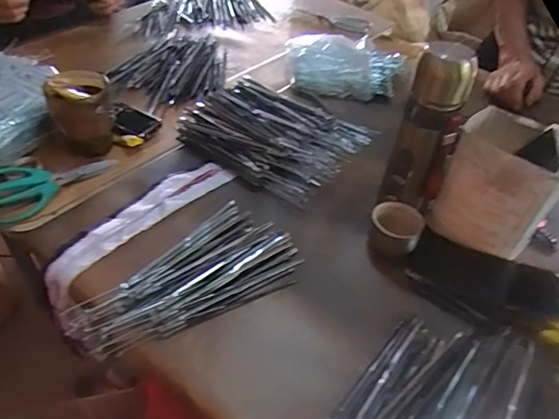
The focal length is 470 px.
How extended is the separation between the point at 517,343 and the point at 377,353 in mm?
147

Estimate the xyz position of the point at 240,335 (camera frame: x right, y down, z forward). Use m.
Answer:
(-0.043, 0.137, 0.510)

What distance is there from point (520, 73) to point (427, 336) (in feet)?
1.942

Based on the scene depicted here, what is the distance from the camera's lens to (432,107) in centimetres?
52.5

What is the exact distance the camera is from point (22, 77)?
2.290ft

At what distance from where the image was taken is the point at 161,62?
89.9 cm

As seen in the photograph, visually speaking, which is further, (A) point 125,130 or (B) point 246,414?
(A) point 125,130

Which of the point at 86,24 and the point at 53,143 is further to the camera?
the point at 86,24

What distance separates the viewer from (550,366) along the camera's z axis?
0.482 m

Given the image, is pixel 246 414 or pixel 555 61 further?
pixel 555 61

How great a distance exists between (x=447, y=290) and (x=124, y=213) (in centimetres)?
41.9

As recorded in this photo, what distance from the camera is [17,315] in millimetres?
1118

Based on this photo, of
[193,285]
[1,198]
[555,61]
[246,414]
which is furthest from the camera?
[555,61]

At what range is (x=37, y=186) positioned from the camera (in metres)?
0.638

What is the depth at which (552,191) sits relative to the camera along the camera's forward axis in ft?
1.633

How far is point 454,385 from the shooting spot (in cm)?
45.3

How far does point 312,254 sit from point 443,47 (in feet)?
0.940

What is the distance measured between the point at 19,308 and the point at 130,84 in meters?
0.633

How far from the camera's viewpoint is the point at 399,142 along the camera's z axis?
569 mm

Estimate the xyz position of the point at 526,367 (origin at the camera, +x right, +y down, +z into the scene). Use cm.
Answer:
(24.7, 15.8, 46.8)

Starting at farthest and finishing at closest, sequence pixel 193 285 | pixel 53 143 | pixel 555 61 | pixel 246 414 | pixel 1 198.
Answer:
pixel 555 61 → pixel 53 143 → pixel 1 198 → pixel 193 285 → pixel 246 414

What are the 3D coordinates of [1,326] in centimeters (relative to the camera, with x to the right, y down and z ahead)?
(-65.7, 27.5, 110.6)

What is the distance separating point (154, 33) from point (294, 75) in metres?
0.351
